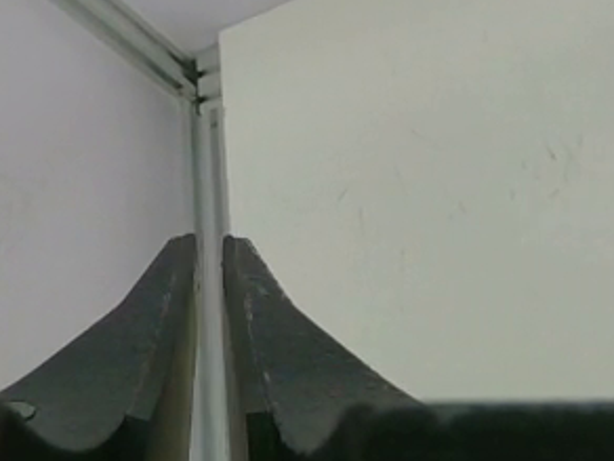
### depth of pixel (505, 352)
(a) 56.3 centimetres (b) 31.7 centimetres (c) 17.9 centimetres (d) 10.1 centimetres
a

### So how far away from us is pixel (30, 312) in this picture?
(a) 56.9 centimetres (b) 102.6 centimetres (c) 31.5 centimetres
a

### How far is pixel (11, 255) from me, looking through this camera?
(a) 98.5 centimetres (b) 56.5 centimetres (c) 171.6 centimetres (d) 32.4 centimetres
b

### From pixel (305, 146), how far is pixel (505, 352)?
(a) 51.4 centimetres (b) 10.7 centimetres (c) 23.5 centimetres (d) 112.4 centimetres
c

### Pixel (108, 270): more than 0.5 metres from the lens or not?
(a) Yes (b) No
a

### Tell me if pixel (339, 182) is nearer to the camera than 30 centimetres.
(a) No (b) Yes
a

